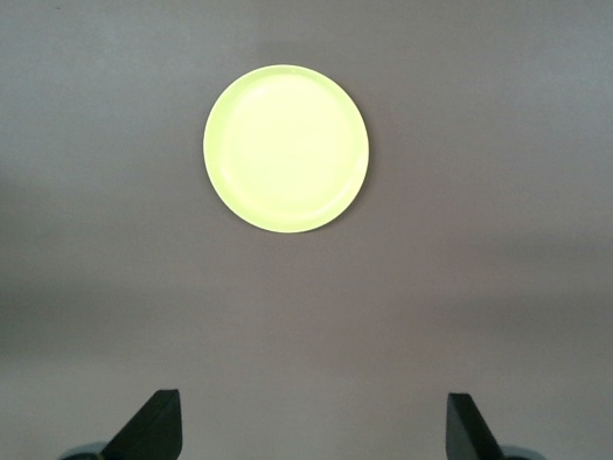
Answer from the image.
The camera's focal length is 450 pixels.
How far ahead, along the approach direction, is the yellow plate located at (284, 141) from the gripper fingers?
363 millimetres
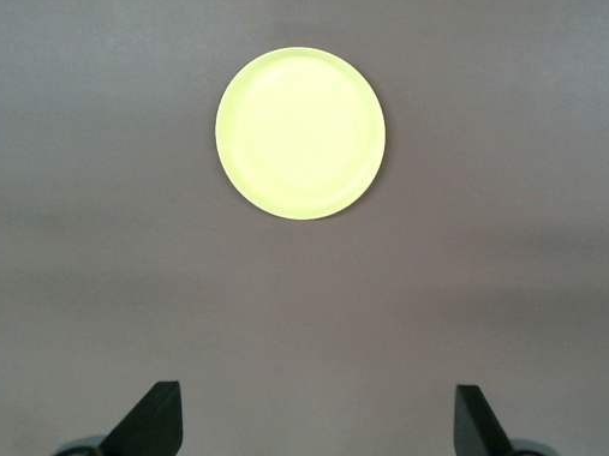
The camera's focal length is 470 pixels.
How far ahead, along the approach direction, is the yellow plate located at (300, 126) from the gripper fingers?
364 millimetres
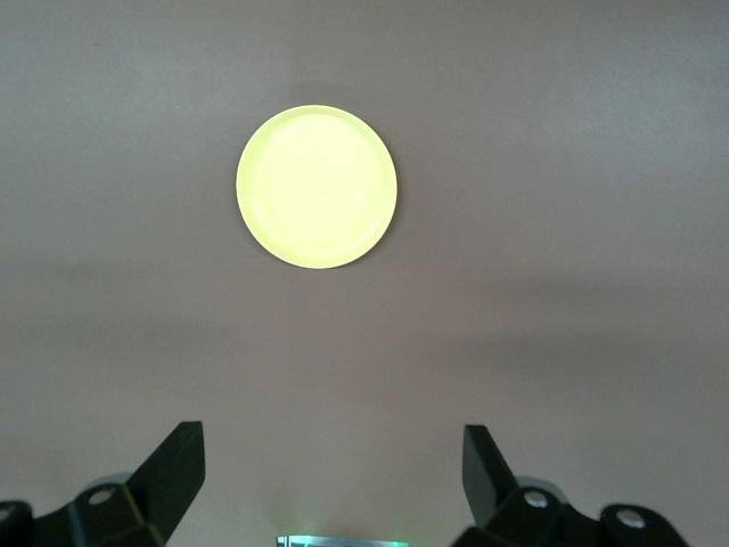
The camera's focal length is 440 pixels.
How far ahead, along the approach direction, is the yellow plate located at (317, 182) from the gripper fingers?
365 millimetres
